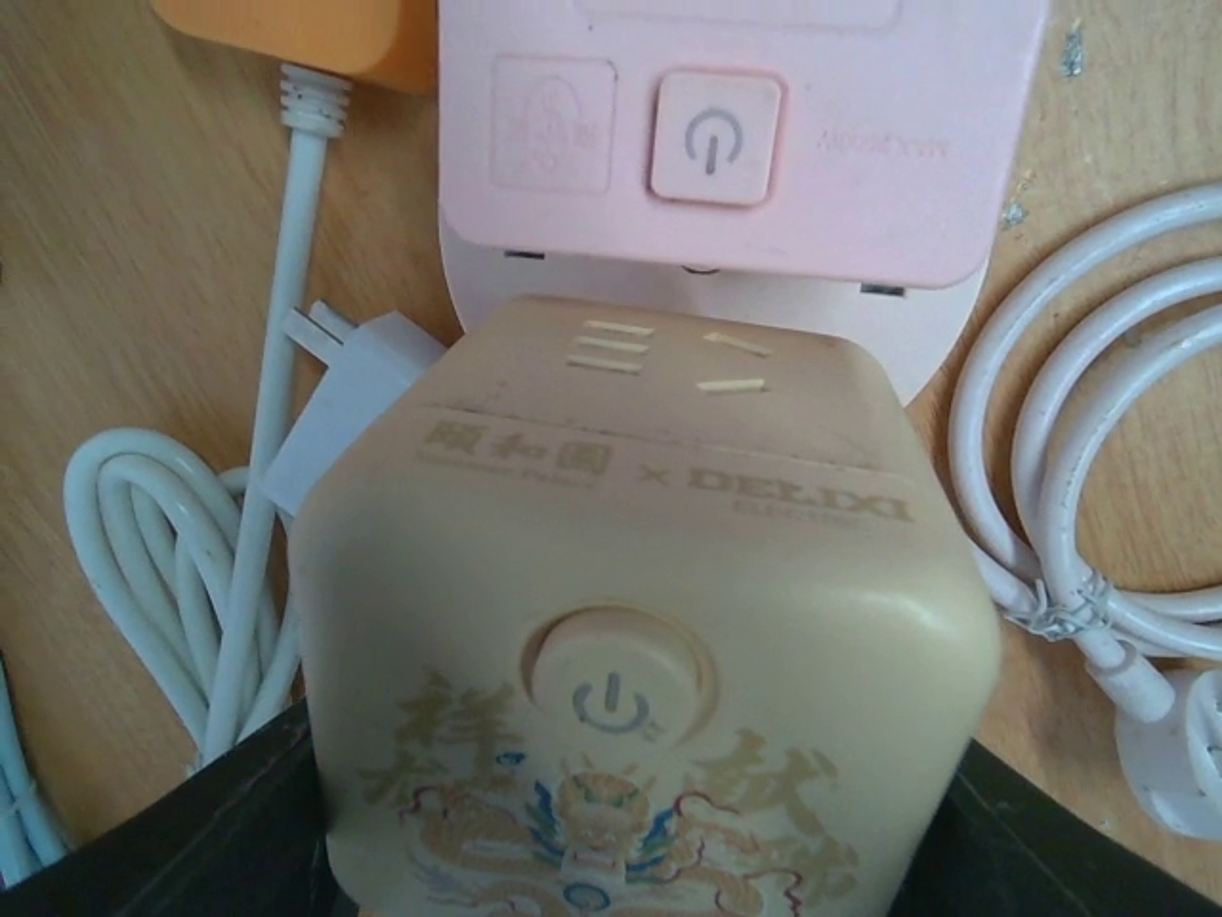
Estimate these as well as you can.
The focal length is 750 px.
Question: Which is closest to the camera between the round button at pixel (617, 673) and the orange power strip at pixel (379, 42)?
Answer: The round button is closer.

Question: How wide does the round button at pixel (617, 673) measure, in m?
Answer: roughly 0.013 metres

